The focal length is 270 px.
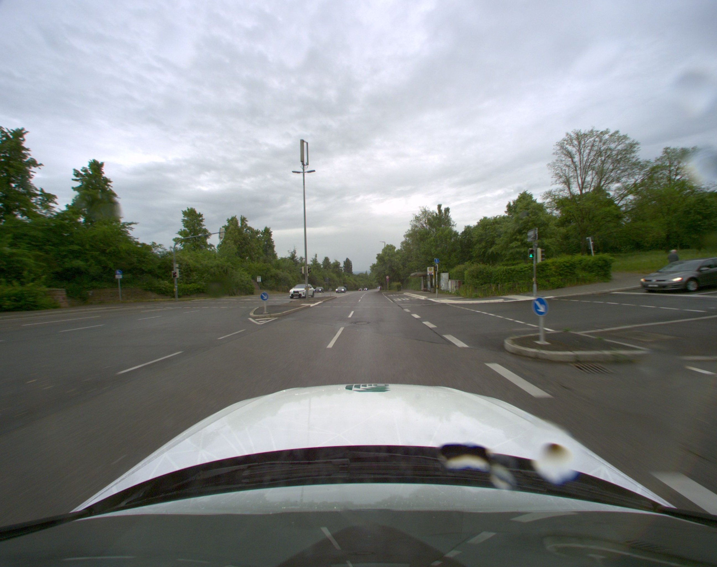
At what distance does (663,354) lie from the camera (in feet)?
16.5

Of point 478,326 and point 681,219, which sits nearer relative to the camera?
point 478,326

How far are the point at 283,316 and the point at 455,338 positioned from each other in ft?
27.7

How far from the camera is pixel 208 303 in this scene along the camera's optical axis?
951 inches

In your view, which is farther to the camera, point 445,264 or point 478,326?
point 445,264

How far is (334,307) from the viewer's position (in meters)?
17.9

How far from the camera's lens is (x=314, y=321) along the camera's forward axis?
1131cm

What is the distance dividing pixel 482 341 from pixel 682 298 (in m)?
10.8

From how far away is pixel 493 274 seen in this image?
19.8 meters

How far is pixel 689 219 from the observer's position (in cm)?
2418

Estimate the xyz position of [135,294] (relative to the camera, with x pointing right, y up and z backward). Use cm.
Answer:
(-2175, -119, -2561)

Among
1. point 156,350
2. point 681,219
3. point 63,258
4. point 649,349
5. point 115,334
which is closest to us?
point 649,349

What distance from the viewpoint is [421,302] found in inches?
806

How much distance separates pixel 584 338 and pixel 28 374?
1110 cm

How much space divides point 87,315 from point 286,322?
39.7 ft

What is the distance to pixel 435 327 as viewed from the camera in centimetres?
944

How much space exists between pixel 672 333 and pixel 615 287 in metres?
12.0

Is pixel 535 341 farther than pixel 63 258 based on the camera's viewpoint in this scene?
No

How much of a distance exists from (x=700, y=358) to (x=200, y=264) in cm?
3909

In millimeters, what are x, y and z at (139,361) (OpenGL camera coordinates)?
(-4633, -1618, -5535)

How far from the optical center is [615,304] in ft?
35.9

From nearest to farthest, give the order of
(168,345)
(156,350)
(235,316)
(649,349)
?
(649,349), (156,350), (168,345), (235,316)

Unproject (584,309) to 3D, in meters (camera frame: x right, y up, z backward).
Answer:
(8.71, -1.08, -10.56)
